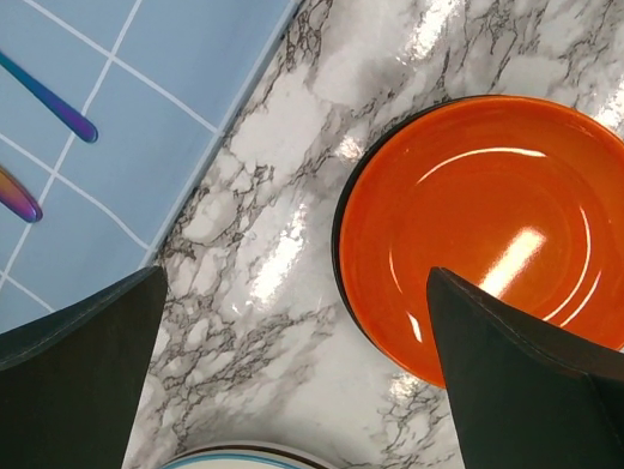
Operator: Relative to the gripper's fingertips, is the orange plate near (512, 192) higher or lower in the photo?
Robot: Higher.
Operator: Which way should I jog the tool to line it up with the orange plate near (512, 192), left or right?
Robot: Right.
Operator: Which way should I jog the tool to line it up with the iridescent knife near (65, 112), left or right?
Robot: Left.
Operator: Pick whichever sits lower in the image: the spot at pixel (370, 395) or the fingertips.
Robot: The spot at pixel (370, 395).
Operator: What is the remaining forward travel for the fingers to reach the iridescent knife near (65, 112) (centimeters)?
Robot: 15.1 centimeters.
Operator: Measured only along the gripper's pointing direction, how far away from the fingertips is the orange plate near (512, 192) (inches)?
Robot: 3.1 inches.
